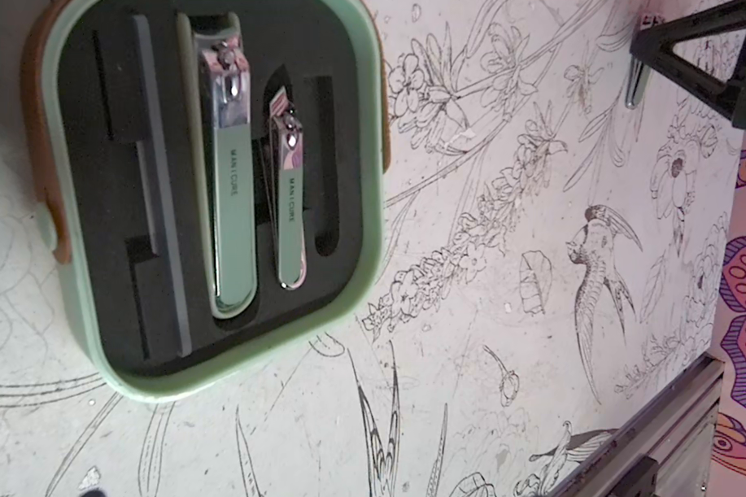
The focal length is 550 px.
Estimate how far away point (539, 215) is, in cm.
30.8
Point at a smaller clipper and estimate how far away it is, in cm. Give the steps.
Location: (283, 152)
Endpoints: (282, 87), (287, 289)
Size in the image = √((287 - 282)² + (289 - 87)²) = 202 px
True size ≈ 6.1 cm
Depth = focal length × true size / size in the image = 550 × 6.1 / 202 = 16.6 cm
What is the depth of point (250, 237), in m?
0.170
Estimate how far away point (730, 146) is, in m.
0.511
